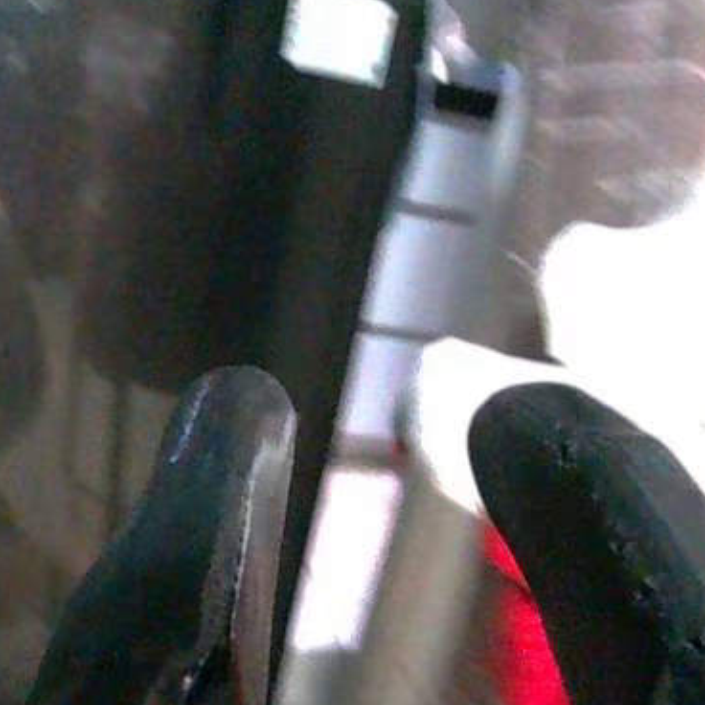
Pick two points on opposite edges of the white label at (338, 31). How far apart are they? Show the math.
Actual size ≈ 6.8 cm
Edge pixels: (285, 20), (392, 43)
Size in the image = sqrt((392 - 285)^2 + (43 - 20)^2) = 109 px
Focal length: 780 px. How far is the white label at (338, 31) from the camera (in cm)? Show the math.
Distance = focal length * actual size / size in the image = 780 * 6.8 / 109 = 48.7 cm
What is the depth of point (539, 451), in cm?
8.0
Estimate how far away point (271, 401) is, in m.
0.09
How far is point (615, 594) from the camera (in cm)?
6.6
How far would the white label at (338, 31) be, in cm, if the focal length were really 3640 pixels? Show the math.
Distance = focal length * actual size / size in the image = 3640 * 6.8 / 109 = 227.1 cm
